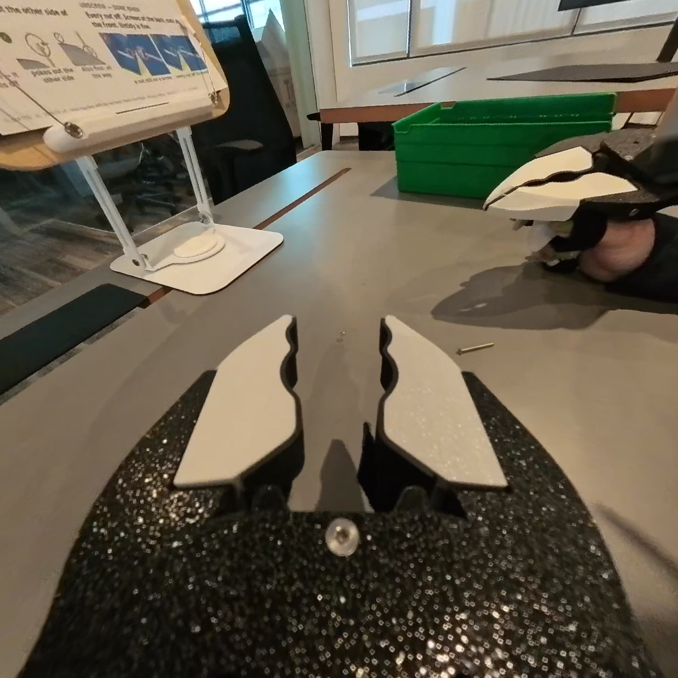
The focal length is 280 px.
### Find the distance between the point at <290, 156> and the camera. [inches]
It's about 50.5 in away.

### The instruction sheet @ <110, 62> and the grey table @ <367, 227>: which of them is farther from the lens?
The grey table sits farther back.

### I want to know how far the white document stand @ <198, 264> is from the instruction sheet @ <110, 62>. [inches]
Straight line: 8.1 in.

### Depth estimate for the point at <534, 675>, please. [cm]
Approximately 3.7 cm.

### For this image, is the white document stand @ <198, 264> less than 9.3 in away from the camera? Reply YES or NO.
NO

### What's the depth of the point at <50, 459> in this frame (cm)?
That's 20.9 cm.

